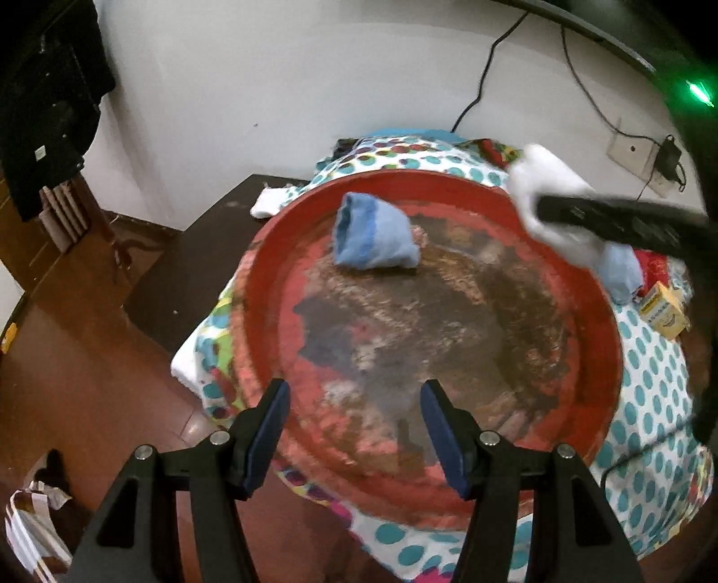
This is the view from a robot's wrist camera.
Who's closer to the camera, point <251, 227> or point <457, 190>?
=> point <457, 190>
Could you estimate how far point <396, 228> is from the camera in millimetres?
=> about 216 millimeters
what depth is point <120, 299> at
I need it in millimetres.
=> about 1042 millimeters
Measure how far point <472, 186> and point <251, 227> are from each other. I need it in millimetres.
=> about 415 millimeters
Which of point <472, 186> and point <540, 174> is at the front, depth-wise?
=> point <540, 174>
